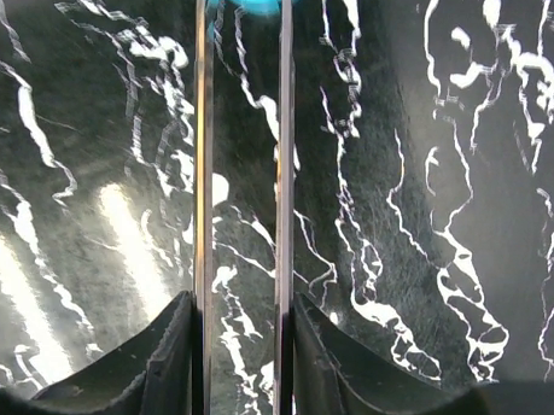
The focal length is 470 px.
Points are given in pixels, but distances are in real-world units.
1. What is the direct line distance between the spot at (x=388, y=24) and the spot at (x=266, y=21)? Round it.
7 cm
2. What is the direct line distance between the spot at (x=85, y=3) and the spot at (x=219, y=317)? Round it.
21 cm
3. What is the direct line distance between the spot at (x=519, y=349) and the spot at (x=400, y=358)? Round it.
8 cm
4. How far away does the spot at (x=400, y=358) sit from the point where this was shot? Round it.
32 cm
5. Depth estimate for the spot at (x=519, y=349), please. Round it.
32 cm
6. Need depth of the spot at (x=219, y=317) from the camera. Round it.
32 cm
